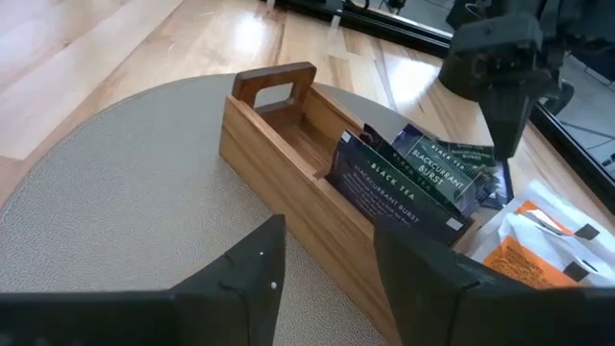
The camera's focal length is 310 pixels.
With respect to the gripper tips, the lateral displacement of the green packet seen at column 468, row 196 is 7.1 centimeters to the right.
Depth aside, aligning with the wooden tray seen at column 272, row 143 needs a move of 2.9 centimeters to the left and 0.9 centimeters up.
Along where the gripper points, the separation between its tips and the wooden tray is 8.0 centimeters.
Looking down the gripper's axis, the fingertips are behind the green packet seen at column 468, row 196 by 4.5 centimeters.
